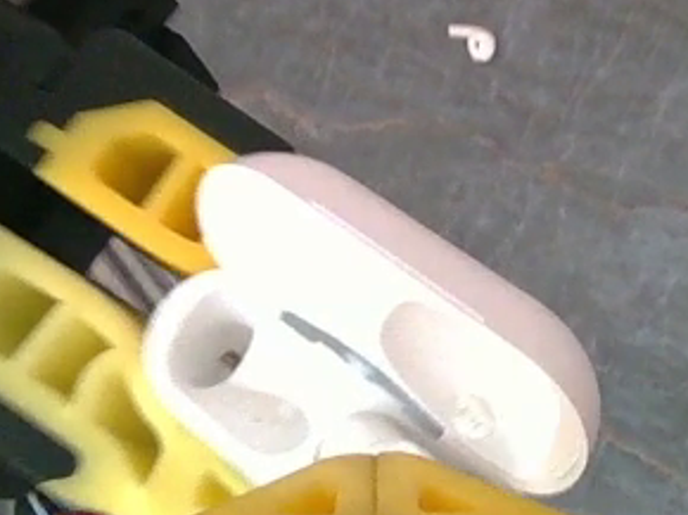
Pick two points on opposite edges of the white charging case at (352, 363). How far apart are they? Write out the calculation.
Actual span ≈ 5.5 cm
Edge pixels: (214, 271), (546, 492)
Span in pixels = √((546 − 214)² + (492 − 271)²) = 399 px
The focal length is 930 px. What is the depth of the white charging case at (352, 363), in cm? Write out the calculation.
Distance = focal length × actual span ÷ span in pixels = 930 × 5.5 ÷ 399 = 12.8 cm
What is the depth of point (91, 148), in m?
0.140
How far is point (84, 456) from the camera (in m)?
0.129
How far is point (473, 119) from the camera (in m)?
0.492
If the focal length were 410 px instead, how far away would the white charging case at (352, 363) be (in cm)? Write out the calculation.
Distance = focal length × actual span ÷ span in pixels = 410 × 5.5 ÷ 399 = 5.7 cm
